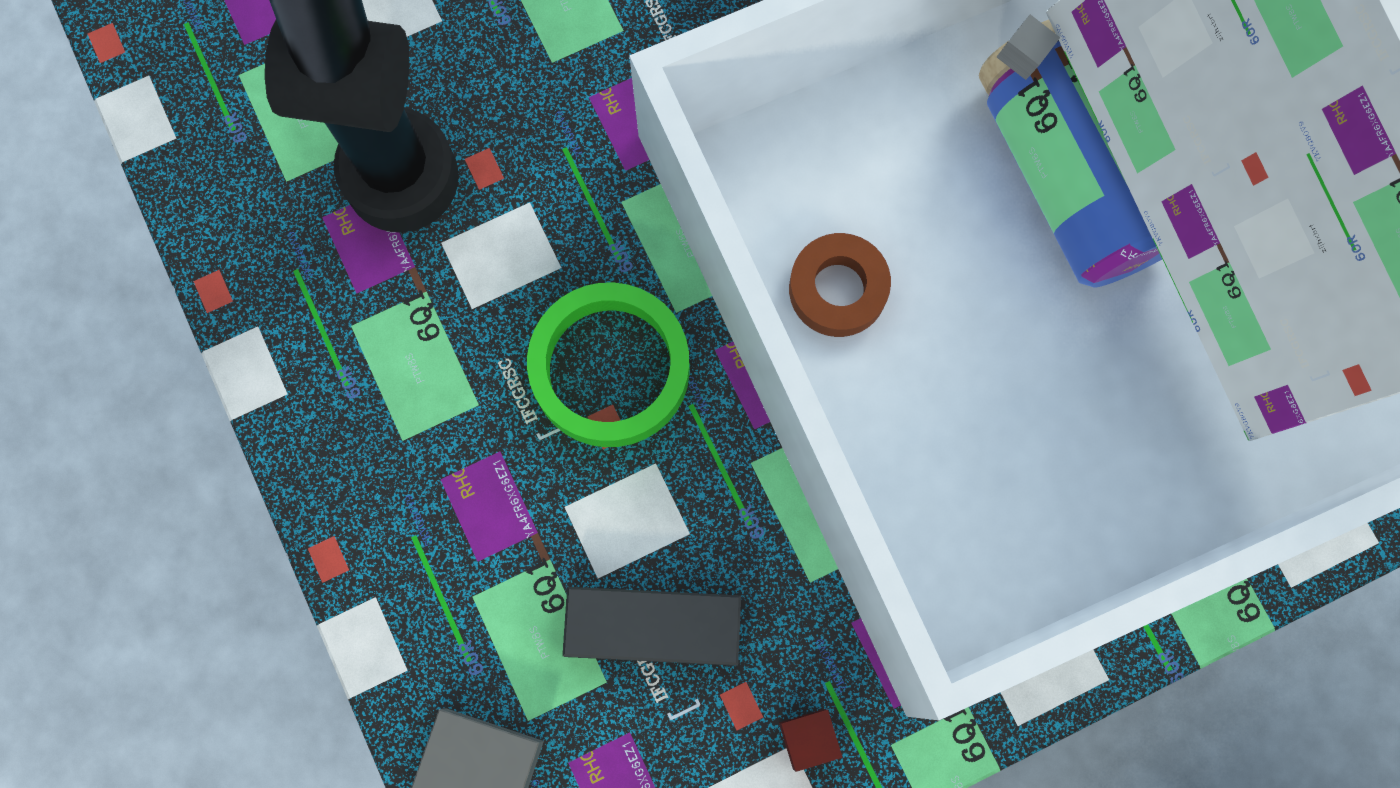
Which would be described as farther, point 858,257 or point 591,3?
point 591,3

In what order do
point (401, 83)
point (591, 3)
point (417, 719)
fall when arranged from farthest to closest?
point (591, 3)
point (417, 719)
point (401, 83)

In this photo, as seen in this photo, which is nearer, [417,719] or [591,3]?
[417,719]

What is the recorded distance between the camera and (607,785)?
846 millimetres

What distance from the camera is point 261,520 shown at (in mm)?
1543

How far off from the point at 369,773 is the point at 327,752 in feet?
0.162

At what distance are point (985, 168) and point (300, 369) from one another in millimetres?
451

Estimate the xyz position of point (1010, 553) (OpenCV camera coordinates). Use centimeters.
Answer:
(18.8, 9.7, 87.1)

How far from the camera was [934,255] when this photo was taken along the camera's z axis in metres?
0.909

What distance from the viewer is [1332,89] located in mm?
692

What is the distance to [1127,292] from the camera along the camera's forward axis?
904mm

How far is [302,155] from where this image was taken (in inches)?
36.46

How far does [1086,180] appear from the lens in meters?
0.843

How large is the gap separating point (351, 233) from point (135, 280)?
793mm

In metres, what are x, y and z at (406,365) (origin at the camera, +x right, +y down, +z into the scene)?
(-0.183, -0.018, 0.898)

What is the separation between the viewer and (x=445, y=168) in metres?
0.889

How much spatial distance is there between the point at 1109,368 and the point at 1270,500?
12.5 centimetres

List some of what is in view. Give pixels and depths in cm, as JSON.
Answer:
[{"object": "block", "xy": [652, 626], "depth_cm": 84.2}]
